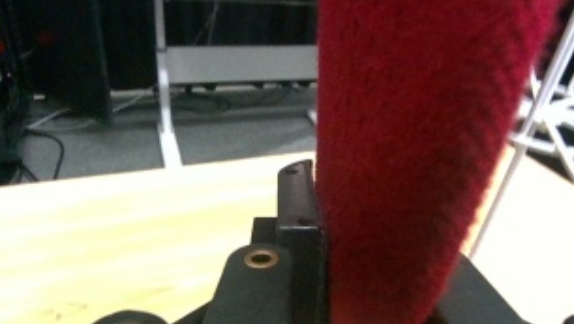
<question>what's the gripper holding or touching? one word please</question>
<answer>cloth</answer>
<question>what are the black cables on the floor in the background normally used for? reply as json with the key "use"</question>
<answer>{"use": "carrying power or data"}</answer>
<question>Quick one: depth of the spot at (434, 145)?</question>
<answer>About 5.3 centimetres</answer>
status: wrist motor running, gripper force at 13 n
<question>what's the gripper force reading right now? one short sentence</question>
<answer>the gripper force is 13 n.</answer>
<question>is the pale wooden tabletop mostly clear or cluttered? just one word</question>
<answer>clear</answer>
